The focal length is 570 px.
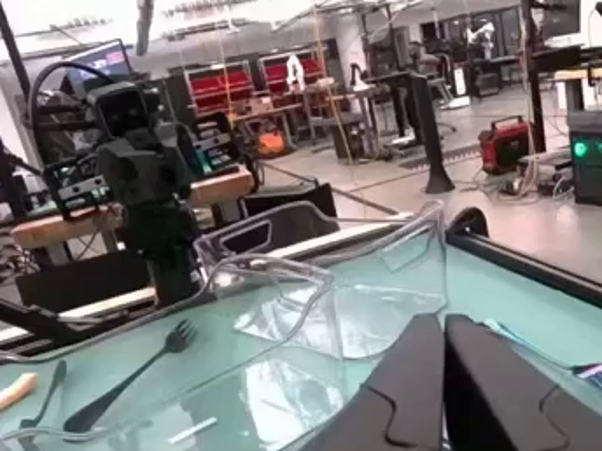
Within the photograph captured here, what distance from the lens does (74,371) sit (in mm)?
662

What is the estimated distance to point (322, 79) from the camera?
469.3 centimetres

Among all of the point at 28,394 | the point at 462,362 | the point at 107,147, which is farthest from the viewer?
the point at 28,394

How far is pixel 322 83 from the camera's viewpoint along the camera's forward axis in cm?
469.8

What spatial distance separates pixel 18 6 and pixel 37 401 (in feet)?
13.678

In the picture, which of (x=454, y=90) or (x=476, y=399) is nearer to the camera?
(x=476, y=399)

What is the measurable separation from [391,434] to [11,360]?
30.07 inches

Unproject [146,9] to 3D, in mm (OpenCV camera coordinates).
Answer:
(-1064, -1517, 4282)

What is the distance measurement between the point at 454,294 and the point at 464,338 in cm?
54.8

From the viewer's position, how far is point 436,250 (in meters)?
0.576

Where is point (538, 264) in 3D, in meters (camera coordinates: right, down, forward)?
(0.259, 0.043, 0.594)

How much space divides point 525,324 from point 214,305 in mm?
405

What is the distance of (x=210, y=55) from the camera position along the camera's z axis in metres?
4.531

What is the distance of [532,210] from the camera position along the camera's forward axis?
369.8 cm

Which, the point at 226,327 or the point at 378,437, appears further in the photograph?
the point at 226,327

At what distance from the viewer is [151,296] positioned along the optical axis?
32.34 inches

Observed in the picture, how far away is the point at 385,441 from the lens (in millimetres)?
60

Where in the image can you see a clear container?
(350, 298)
